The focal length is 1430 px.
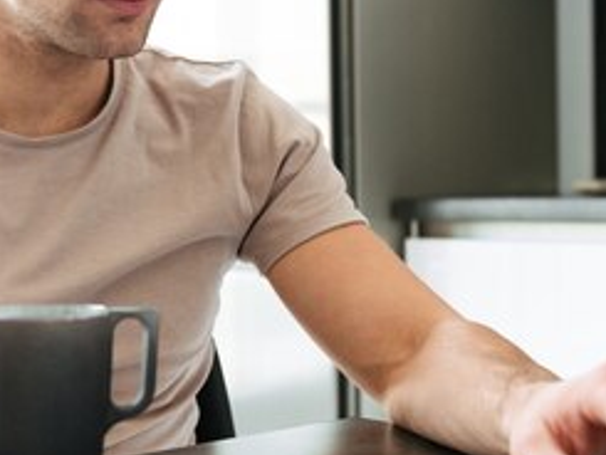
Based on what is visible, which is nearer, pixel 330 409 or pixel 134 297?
pixel 134 297

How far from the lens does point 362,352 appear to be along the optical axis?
4.49ft

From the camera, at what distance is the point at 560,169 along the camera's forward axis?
3049mm

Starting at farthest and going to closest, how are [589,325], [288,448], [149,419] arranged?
1. [589,325]
2. [149,419]
3. [288,448]

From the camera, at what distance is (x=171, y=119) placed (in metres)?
1.53

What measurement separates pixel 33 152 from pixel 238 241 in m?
0.24

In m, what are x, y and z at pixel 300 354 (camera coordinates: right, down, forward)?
(-0.01, 0.24, 2.75)

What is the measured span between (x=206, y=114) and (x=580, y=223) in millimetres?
1075

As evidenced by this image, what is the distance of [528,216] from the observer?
8.24 ft

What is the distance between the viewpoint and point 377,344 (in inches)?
53.3

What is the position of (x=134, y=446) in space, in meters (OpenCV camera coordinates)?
(-0.16, 0.21, 1.34)

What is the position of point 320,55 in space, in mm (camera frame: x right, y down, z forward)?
(31, -320, 2682)

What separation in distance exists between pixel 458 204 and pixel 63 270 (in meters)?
1.33

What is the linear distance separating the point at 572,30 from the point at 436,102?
40cm

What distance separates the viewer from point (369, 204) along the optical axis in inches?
106

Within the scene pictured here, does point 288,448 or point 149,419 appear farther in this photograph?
point 149,419

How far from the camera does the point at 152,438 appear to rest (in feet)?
4.48

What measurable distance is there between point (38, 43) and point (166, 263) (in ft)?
0.88

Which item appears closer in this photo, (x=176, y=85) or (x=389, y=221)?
(x=176, y=85)

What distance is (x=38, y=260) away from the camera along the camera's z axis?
1.38m

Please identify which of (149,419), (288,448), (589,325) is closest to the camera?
(288,448)

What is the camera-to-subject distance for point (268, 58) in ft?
9.14

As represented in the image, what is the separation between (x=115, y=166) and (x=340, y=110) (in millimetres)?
1283
